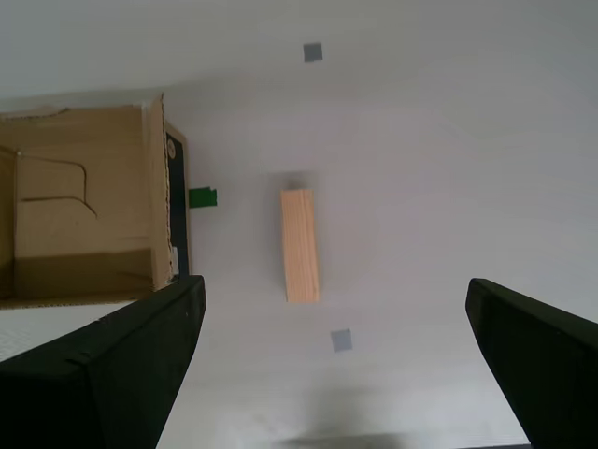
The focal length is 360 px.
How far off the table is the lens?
About 46.4 cm

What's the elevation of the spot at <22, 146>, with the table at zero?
About 2.4 cm

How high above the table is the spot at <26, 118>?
About 9.9 cm

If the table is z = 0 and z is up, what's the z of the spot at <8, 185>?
About 1.9 cm

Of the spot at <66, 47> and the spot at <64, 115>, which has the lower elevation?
The spot at <66, 47>

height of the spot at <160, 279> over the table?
About 13.1 cm

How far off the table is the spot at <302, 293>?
About 6.2 cm

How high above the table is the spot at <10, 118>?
About 10.1 cm

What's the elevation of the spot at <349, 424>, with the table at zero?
About 0.0 cm

